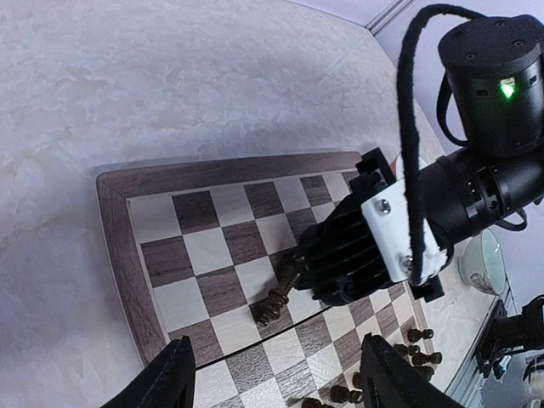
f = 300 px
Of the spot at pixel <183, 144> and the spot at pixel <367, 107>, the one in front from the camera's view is the spot at pixel <183, 144>.
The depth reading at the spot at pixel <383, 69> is 583 millimeters.
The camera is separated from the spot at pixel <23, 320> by 140 millimeters.
